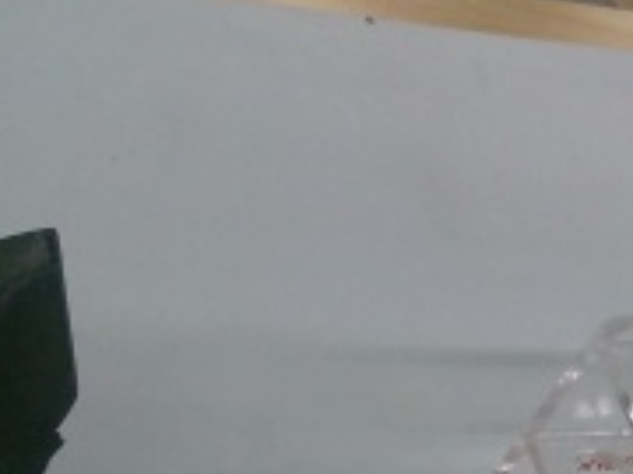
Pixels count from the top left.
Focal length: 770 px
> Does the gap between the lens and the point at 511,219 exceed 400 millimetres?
no
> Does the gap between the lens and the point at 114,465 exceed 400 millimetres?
no
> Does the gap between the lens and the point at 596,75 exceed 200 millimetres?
yes
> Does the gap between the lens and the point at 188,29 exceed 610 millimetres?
no
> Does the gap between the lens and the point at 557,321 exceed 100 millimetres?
yes
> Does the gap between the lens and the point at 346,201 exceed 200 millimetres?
yes
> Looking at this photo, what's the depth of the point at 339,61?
around 358 millimetres
